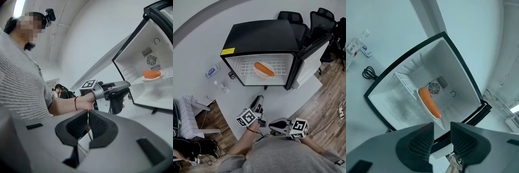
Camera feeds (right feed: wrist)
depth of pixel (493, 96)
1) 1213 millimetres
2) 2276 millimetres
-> 2
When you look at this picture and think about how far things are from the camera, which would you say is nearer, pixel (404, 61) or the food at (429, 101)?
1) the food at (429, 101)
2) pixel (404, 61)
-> 2
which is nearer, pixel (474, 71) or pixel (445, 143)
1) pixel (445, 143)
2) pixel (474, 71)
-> 1
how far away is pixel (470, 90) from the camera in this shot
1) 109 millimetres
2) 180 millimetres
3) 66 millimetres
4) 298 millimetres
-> 4
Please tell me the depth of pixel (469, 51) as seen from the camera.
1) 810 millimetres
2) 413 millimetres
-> 1
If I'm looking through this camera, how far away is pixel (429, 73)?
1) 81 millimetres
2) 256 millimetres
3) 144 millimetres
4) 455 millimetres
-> 4
